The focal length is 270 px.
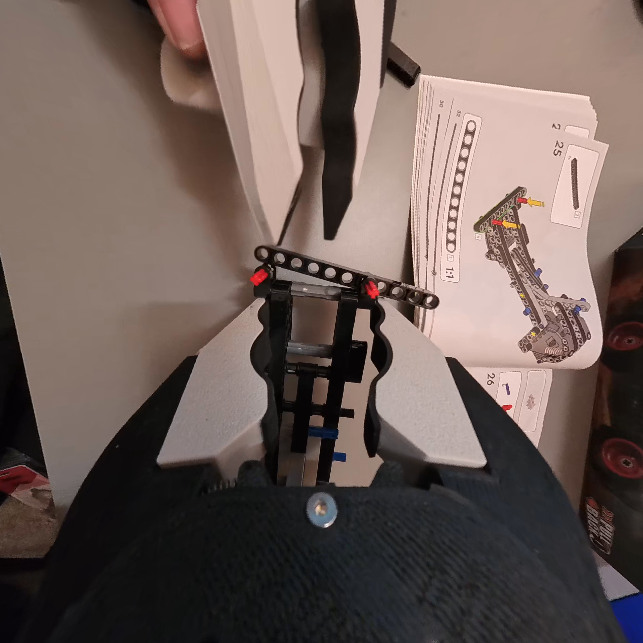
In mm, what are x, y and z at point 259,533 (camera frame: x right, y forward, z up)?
(-11, 47, -37)

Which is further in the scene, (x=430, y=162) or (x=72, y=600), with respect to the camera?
(x=430, y=162)

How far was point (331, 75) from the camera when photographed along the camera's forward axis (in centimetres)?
10.8

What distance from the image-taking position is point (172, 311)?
174mm

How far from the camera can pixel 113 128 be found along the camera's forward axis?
0.153 metres

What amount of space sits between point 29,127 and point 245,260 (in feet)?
0.432

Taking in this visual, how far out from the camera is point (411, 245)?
7.46 inches

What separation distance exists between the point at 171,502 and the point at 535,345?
0.216 m

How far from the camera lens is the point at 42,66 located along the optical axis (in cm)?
14.4

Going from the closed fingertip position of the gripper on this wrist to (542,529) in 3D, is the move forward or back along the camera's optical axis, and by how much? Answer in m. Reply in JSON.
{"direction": "back", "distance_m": 0.102}

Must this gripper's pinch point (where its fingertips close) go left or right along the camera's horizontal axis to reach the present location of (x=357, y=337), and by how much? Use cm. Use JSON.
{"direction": "right", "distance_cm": 2.6}

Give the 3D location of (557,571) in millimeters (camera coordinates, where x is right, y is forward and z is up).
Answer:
(40, 45, -42)

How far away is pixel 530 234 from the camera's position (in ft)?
0.637

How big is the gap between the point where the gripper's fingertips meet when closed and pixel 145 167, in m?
0.129

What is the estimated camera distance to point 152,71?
0.151 metres

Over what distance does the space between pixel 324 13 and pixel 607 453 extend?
34.8 cm

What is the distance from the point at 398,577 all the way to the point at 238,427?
4.4cm

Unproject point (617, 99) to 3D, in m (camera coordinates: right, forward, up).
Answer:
(0.210, 0.192, 0.158)

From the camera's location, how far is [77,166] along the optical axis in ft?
0.505

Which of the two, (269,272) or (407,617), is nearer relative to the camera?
(407,617)

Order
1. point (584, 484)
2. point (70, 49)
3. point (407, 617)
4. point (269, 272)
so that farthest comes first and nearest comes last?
1. point (584, 484)
2. point (70, 49)
3. point (269, 272)
4. point (407, 617)

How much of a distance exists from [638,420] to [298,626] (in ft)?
0.969

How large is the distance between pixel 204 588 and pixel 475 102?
0.854 feet

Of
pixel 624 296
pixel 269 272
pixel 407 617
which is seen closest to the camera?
pixel 407 617

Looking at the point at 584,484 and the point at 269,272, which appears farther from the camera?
the point at 584,484

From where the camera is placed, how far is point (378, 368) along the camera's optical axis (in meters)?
0.111

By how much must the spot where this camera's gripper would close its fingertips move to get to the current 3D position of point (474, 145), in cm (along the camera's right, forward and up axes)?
(10.4, 3.0, 10.5)
